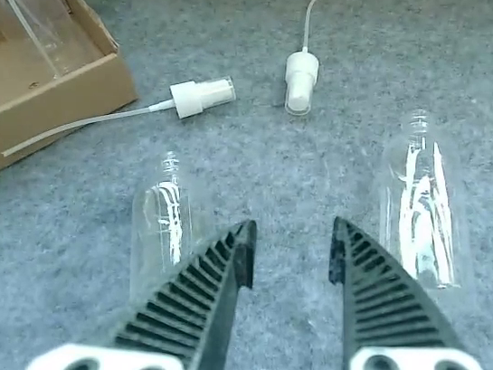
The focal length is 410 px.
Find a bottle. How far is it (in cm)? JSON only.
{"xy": [423, 227], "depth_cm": 22.0}
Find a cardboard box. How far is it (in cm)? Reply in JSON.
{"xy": [29, 103], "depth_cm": 24.4}
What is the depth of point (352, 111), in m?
0.274
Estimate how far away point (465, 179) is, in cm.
23.7
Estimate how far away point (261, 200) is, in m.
0.238
